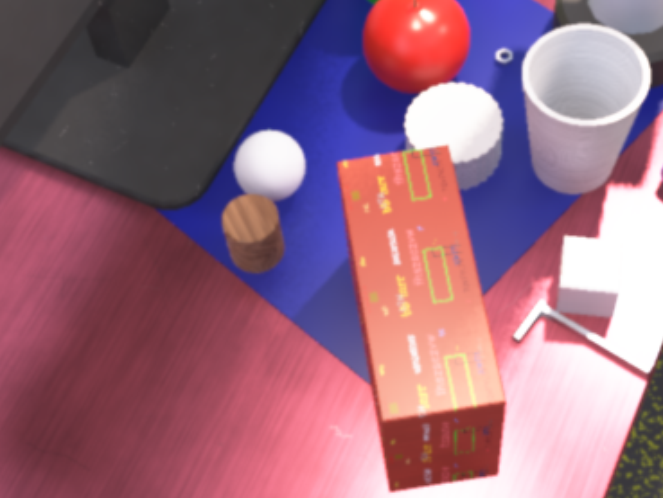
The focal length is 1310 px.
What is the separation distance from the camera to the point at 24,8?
0.71m

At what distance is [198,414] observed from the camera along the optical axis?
2.449 feet

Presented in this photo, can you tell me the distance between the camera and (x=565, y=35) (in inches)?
29.74

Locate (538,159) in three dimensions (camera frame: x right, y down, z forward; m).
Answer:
(0.122, -0.053, 0.785)

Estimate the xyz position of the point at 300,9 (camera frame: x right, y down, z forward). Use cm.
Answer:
(-2.0, -15.8, 87.4)

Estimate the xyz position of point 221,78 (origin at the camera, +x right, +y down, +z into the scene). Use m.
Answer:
(-0.071, -0.110, 0.851)

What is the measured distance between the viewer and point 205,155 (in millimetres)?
822

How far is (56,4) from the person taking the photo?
73.6 centimetres

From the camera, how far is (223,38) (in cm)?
86.7

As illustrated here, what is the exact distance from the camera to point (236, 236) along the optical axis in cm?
75.8

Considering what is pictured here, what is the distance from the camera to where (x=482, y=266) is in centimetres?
77.9

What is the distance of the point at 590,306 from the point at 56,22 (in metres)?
0.34

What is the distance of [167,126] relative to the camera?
83.5 cm
